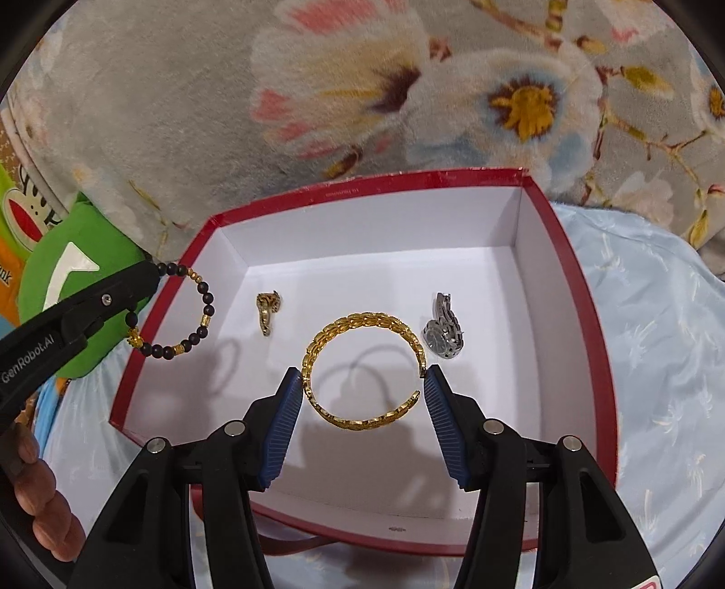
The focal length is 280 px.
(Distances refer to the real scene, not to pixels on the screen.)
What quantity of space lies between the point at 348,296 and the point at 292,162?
15.8 cm

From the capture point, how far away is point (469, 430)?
76 millimetres

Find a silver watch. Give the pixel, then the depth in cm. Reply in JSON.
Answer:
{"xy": [442, 330], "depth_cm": 21.0}

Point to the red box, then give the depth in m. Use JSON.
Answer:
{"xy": [602, 362], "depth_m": 0.093}

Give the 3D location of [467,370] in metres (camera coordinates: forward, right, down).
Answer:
(0.197, 0.078, 0.050)

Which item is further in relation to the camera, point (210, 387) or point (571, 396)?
point (210, 387)

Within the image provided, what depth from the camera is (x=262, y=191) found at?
310 millimetres

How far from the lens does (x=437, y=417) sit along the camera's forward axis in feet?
0.32

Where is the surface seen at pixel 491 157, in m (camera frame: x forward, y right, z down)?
(0.232, 0.128, -0.147)

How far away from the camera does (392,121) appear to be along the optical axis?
219 millimetres

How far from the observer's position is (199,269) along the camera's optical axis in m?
0.26

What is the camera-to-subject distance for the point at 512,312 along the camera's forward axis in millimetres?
212

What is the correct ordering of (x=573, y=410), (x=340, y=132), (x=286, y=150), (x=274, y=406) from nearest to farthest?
(x=274, y=406) < (x=573, y=410) < (x=340, y=132) < (x=286, y=150)

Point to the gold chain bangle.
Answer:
(362,362)

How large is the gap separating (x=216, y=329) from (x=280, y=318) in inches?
3.23

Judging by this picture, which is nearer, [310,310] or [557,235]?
[557,235]

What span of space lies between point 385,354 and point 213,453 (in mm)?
171

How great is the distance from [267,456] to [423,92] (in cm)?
27.1

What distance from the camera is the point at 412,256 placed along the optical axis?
275 mm

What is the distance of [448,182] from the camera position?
207mm
